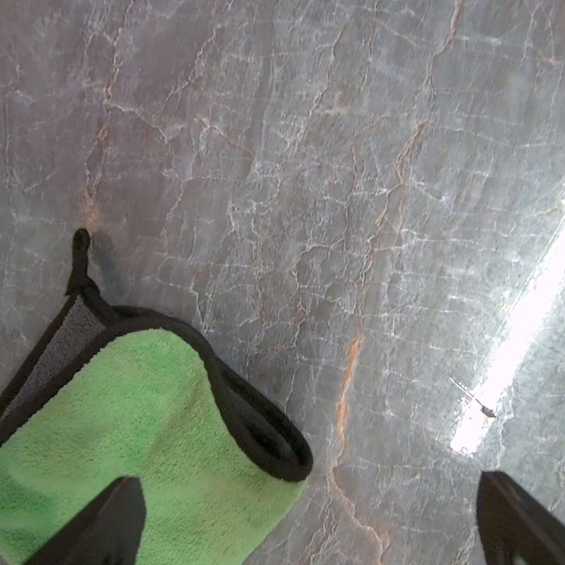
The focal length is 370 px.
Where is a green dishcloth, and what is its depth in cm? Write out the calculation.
Location: (127, 429)
Edge pixels: (15, 375), (257, 547)
Apparent size = sqrt((257 - 15)^2 + (547 - 375)^2) = 297 px
Real size: about 15.7 cm
Distance from the camera = focal length * real size / apparent size = 370 * 15.7 / 297 = 19.6 cm
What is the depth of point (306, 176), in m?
0.20
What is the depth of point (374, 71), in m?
0.20
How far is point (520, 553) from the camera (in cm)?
7.7
